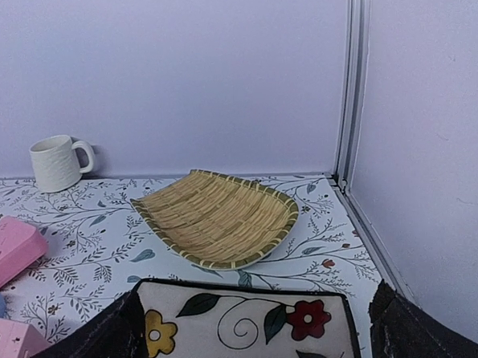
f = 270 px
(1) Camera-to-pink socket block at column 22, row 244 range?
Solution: 234 millimetres
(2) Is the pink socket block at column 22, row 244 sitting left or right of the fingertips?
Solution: left
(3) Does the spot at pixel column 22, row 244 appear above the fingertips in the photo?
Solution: yes
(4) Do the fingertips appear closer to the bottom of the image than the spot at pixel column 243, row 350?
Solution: no
